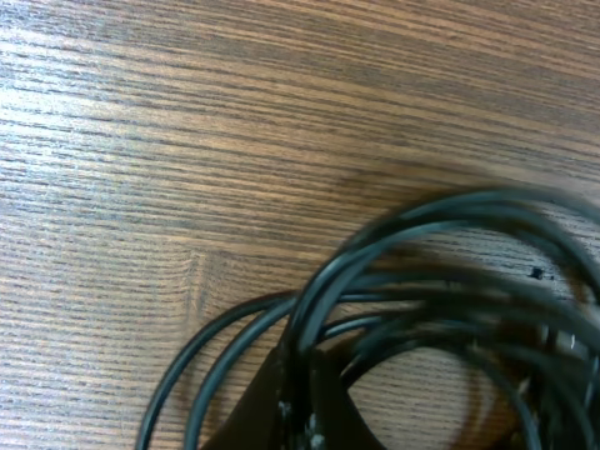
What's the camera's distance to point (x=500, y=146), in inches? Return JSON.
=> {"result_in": 4.3}
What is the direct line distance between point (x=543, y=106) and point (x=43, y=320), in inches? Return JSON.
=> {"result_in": 5.7}
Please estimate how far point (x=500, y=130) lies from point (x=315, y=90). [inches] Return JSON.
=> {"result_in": 2.0}
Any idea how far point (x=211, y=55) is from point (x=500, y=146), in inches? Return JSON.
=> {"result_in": 3.1}
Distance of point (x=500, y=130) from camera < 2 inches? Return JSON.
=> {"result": false}
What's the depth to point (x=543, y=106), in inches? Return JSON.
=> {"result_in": 4.3}
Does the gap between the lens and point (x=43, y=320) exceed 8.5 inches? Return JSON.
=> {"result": false}
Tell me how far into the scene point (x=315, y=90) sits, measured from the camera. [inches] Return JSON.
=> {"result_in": 4.1}
